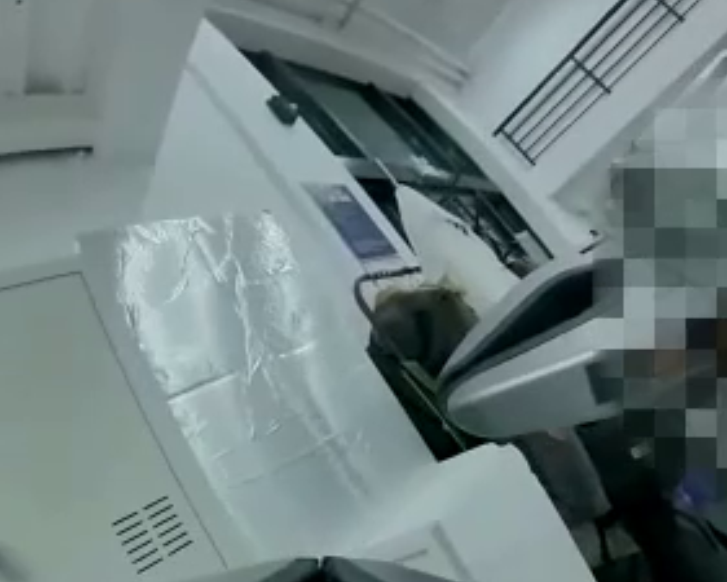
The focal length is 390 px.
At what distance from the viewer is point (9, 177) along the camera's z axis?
3.198 ft

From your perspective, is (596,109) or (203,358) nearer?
(203,358)

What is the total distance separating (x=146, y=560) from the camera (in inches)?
11.49

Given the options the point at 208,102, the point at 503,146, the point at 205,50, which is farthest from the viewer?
the point at 503,146

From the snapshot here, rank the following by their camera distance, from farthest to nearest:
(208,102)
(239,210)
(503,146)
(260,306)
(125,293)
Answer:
1. (503,146)
2. (208,102)
3. (239,210)
4. (260,306)
5. (125,293)

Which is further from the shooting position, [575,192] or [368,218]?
[575,192]

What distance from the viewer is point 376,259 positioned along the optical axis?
1.779m

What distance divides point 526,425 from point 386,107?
5.634 meters

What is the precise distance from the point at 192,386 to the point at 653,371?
54.1cm

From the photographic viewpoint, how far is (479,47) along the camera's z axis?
20.596 ft

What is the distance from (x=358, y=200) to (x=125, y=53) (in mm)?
1273

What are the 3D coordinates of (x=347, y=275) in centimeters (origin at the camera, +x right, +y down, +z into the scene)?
(-6.1, -6.3, 158.2)

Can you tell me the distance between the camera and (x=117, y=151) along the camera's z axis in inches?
49.46

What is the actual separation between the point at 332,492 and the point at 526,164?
6.786 m

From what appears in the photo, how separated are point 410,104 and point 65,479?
249.87 inches

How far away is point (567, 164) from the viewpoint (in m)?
5.935

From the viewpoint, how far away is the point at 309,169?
6.559 feet

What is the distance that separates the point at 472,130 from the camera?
18.622ft

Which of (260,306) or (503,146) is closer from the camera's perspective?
(260,306)

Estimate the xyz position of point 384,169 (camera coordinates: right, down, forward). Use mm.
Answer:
(175, -995, 3248)

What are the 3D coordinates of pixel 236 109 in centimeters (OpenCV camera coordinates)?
(-64.7, -98.5, 200.3)

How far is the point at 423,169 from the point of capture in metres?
3.769

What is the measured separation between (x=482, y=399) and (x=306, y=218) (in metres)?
1.617
